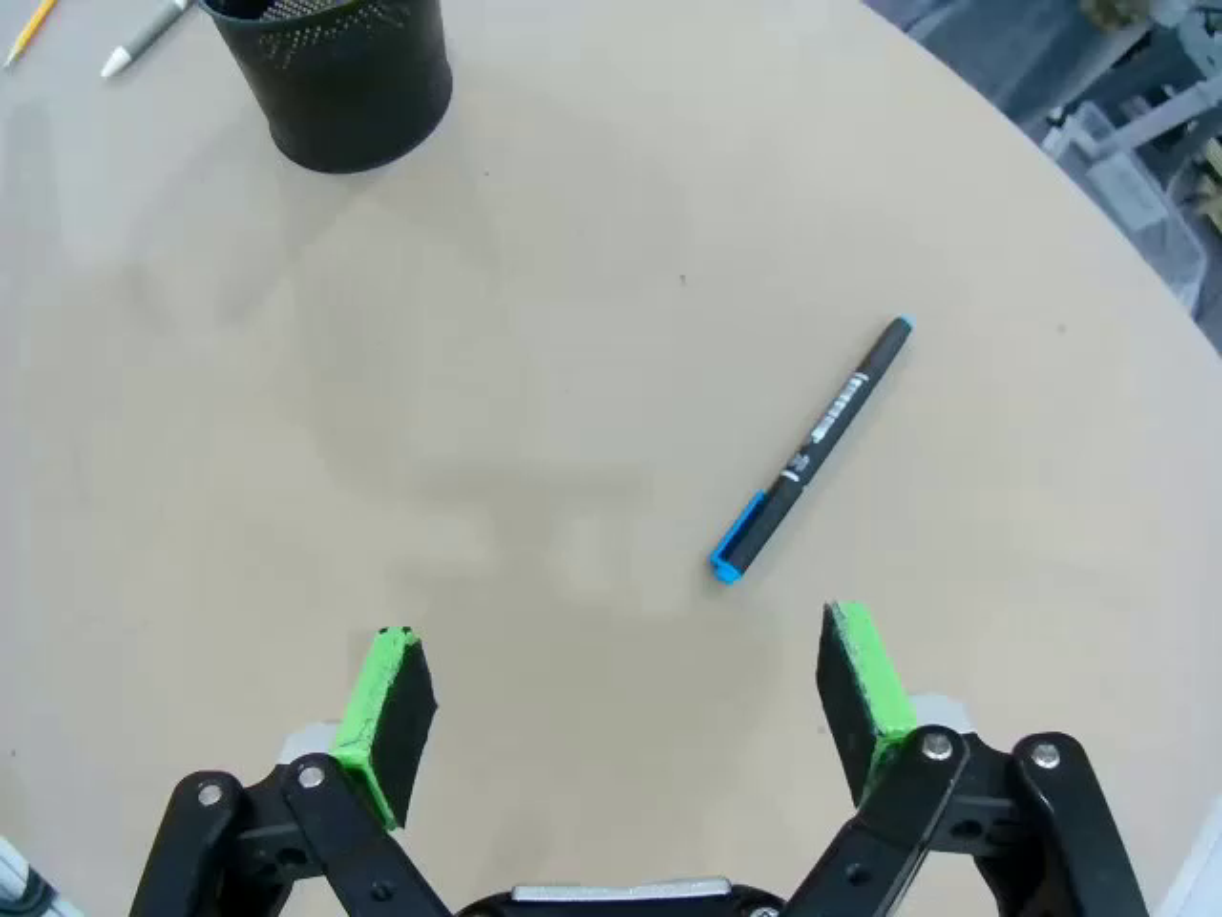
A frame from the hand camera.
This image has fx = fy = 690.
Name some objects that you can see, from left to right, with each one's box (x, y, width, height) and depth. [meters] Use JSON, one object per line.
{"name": "gray pen", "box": [101, 0, 92, 78], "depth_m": 0.229}
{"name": "black mesh pen holder", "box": [202, 0, 251, 172], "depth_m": 0.194}
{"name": "black pen", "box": [710, 317, 203, 268], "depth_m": 0.247}

